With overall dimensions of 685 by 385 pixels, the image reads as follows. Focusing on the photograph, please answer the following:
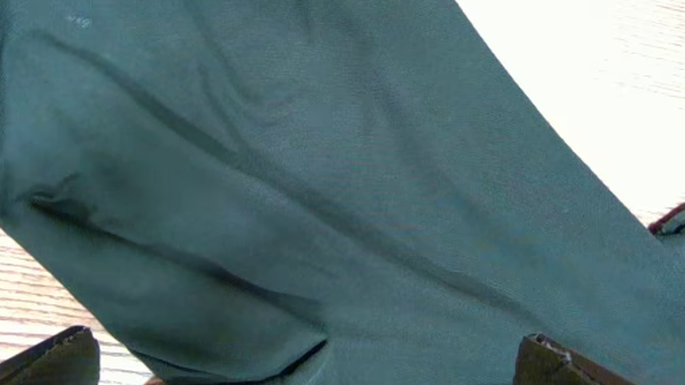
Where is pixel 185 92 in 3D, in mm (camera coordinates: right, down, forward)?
(-90, -57, 243)

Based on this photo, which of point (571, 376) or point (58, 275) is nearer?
point (571, 376)

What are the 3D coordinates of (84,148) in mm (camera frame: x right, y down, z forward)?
(-143, -24, 231)

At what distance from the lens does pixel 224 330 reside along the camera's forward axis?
0.819ft

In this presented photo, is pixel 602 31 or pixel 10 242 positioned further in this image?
pixel 602 31

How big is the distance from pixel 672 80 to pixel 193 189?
0.327 metres

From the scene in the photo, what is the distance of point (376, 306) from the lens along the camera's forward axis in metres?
0.270

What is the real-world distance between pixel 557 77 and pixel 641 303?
16.5 cm

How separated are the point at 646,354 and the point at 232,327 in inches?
11.13

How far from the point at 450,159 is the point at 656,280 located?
0.567ft

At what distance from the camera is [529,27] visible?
29.1 cm

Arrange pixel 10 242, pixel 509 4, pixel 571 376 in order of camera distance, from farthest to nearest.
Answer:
pixel 509 4 > pixel 10 242 > pixel 571 376

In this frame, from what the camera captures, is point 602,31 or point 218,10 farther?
point 602,31

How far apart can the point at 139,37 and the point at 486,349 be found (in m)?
0.284

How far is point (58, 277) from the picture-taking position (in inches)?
9.01

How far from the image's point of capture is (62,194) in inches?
9.00

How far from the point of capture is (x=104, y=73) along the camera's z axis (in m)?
0.233

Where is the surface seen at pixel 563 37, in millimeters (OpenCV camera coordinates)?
(143, -101, 296)

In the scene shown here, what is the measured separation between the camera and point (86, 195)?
0.759 ft

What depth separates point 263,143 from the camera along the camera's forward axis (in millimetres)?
253

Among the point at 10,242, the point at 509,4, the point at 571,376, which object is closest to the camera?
the point at 571,376

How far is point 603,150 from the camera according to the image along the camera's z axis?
304 millimetres

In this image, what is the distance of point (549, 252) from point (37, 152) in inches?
12.45
